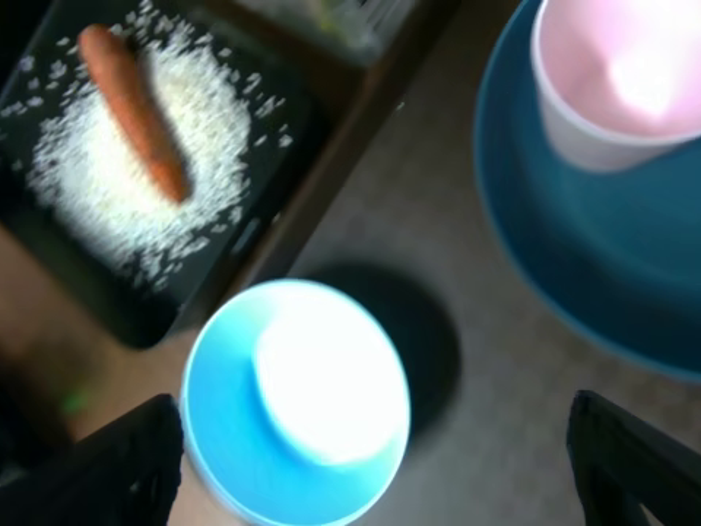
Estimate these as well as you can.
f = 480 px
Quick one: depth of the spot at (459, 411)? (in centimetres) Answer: 24.9 centimetres
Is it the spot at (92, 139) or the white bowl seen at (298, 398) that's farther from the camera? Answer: The spot at (92, 139)
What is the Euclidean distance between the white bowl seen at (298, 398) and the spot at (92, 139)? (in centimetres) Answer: 23.1 centimetres
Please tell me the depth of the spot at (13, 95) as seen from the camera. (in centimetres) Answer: 36.2 centimetres
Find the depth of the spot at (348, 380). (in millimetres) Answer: 262 millimetres
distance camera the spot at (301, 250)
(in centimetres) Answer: 28.2 centimetres
